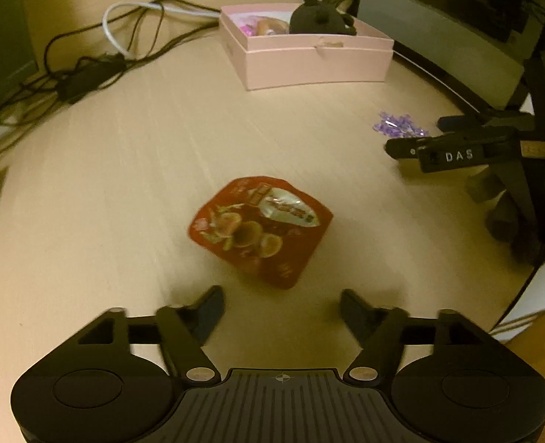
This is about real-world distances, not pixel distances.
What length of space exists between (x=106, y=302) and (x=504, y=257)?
1.070 ft

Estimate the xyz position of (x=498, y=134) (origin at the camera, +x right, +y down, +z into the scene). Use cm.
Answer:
(15.4, -6.1, 13.6)

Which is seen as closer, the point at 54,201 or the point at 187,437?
the point at 187,437

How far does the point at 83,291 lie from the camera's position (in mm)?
163

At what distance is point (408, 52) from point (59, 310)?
54.6cm

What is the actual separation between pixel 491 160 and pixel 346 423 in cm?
18.9

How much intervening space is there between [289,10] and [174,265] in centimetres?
44.6

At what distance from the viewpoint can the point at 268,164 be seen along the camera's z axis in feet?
0.760

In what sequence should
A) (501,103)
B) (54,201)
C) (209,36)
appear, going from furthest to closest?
(209,36)
(501,103)
(54,201)

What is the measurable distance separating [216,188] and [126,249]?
8.4 centimetres

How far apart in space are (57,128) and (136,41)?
0.674 feet

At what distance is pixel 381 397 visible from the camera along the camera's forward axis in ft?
0.164

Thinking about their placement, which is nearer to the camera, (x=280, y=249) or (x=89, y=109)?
(x=280, y=249)

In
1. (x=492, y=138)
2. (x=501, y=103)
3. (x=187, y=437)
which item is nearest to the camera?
(x=187, y=437)

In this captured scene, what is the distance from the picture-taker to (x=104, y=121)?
0.273 meters

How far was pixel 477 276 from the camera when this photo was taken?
0.578ft

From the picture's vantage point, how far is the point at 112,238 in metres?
0.188

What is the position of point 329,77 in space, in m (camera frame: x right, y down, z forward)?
(0.069, -0.180, 0.308)

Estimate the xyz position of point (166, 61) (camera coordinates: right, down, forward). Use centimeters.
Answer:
(-16.6, -24.8, 35.7)

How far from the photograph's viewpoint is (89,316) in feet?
0.504

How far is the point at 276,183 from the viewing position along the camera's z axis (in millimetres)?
198

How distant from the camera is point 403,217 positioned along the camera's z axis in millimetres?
206

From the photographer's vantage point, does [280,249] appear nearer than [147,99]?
Yes
